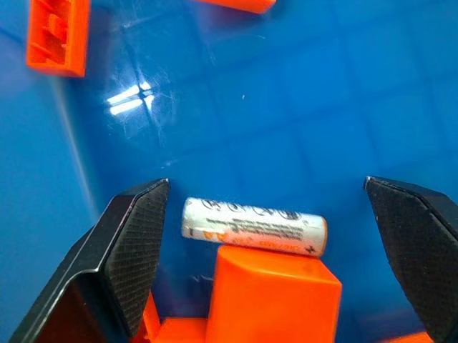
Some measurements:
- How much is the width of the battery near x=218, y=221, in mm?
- about 13mm
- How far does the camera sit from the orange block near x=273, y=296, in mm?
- about 78mm
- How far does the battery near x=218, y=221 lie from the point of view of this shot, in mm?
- about 95mm
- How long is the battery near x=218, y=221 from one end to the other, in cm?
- about 4.8cm
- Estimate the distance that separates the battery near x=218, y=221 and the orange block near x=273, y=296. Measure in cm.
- about 2.9cm
